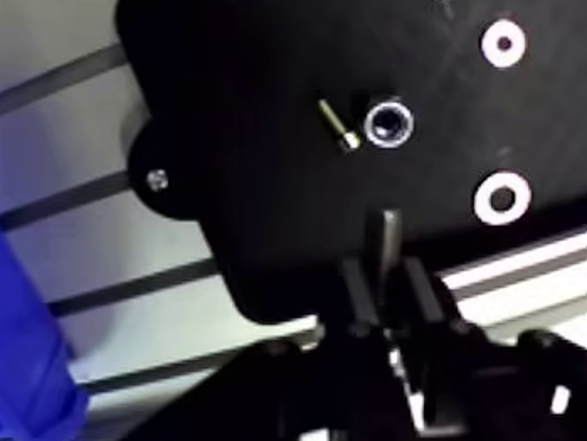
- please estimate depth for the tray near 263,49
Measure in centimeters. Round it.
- 23 centimeters
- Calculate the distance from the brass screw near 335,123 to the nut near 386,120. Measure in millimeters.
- 19 millimeters
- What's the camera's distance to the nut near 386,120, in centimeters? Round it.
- 24 centimeters
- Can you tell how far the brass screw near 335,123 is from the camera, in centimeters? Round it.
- 24 centimeters
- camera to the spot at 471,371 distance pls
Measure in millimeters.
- 117 millimeters
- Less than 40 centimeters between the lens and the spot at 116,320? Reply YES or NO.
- YES
